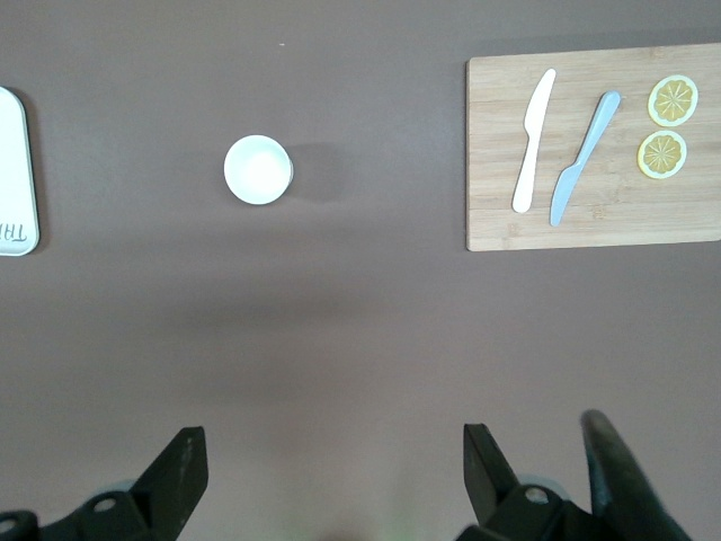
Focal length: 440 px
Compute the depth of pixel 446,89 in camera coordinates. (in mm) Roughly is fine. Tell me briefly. Around 542 mm.
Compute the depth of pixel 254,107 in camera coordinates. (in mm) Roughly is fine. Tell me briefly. It's roughly 555 mm from the lens.
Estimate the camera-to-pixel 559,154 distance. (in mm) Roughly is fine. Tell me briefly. About 543 mm from the camera.
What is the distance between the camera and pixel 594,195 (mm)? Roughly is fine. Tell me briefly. Pixel 594,195 sits about 552 mm away.
